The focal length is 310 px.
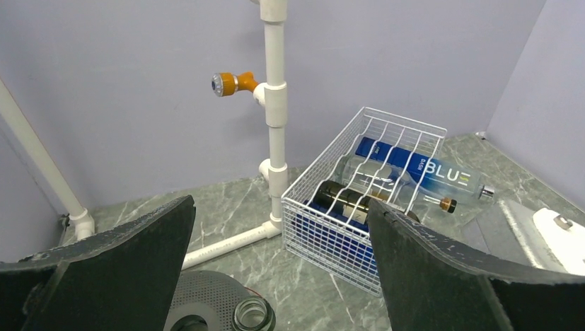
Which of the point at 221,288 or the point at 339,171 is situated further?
the point at 339,171

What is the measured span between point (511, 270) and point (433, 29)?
75.8 cm

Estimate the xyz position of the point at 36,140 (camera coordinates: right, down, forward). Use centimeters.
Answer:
(-42.8, -4.2, 50.6)

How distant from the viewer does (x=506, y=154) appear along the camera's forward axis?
886mm

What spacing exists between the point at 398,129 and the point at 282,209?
423 millimetres

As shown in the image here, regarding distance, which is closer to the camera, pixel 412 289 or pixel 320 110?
pixel 412 289

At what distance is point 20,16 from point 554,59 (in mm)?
1083

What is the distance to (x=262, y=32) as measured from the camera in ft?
1.953

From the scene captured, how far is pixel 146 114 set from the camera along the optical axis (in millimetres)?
622

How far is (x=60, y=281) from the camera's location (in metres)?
0.062

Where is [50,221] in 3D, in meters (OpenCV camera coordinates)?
(-0.521, 0.121, 0.649)

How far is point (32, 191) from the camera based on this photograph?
61.0 cm

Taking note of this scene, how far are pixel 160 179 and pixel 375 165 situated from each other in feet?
1.620

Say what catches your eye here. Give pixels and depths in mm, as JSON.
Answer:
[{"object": "bottle group", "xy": [345, 200], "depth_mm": 607}]

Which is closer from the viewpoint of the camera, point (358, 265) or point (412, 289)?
point (412, 289)

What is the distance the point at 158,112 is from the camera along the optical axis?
2.060 feet

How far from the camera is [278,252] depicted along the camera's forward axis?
604mm

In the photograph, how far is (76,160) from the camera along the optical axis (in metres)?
0.634
